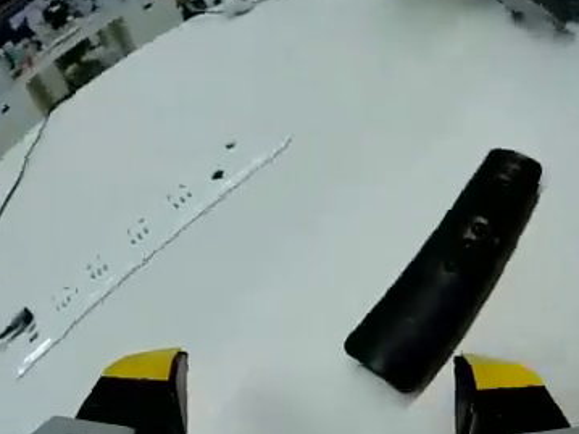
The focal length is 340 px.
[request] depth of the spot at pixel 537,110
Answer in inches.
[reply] 8.4
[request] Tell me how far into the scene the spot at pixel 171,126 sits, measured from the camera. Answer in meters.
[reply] 0.345
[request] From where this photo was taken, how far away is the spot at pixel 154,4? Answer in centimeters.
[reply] 167.6
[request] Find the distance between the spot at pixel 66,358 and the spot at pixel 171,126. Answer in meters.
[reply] 0.253
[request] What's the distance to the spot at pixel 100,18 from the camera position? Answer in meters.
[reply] 1.744
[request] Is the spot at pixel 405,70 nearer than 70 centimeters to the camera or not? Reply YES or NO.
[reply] YES
